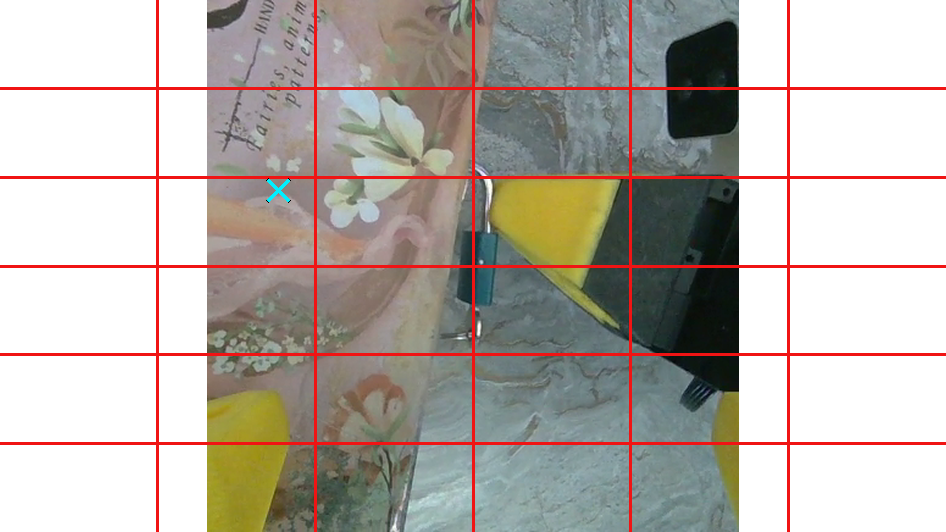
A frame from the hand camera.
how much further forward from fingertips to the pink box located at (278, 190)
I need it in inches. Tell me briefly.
1.0 inches ahead.
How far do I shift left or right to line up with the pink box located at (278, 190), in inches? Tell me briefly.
1.8 inches to the left, roughly.
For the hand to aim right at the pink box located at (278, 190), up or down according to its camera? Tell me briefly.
I'd say up.
